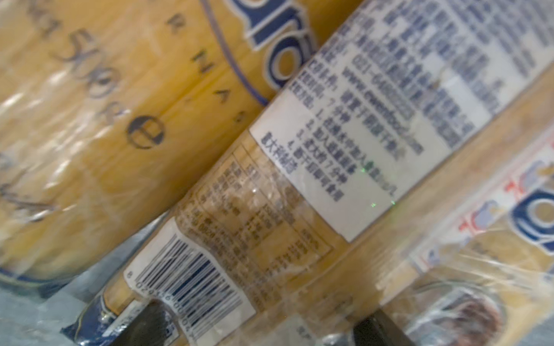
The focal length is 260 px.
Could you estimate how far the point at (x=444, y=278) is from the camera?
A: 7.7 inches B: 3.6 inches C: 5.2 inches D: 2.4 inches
B
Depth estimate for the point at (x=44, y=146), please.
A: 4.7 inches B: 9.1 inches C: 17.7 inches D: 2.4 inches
D
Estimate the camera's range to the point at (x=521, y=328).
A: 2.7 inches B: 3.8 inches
B
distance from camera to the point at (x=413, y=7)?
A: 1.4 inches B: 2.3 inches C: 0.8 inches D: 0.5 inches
B
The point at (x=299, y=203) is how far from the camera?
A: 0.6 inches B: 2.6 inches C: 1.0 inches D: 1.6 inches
B
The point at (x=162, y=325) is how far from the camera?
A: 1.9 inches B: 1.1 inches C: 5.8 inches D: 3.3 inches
D
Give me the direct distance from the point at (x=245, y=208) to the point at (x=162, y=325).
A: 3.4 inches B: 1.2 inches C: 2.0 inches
C
